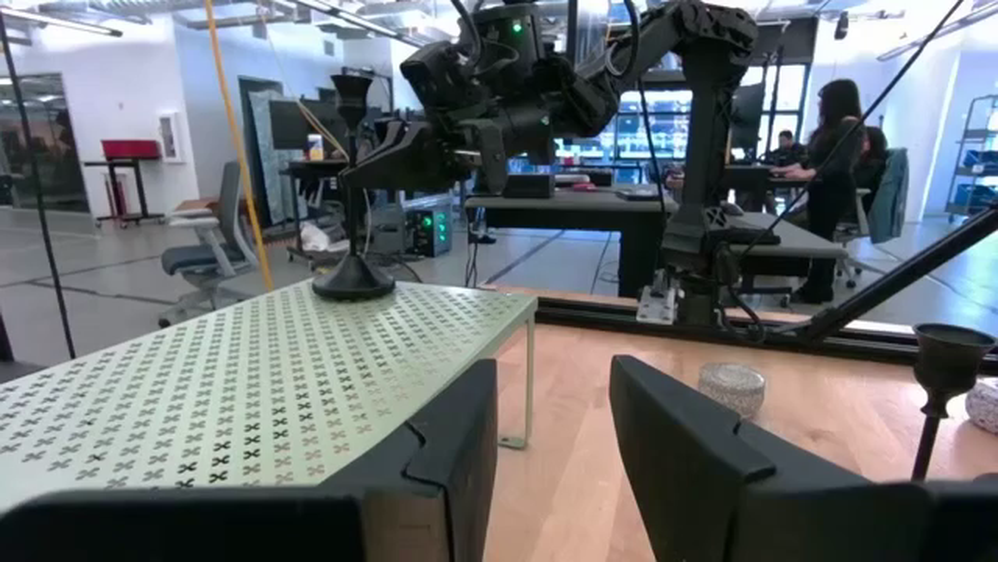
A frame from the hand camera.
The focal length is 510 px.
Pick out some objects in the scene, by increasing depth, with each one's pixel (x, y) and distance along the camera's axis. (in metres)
- gray office chair: [223, 253], 3.076 m
- black computer monitor: [290, 130], 4.344 m
- red box: [123, 149], 5.088 m

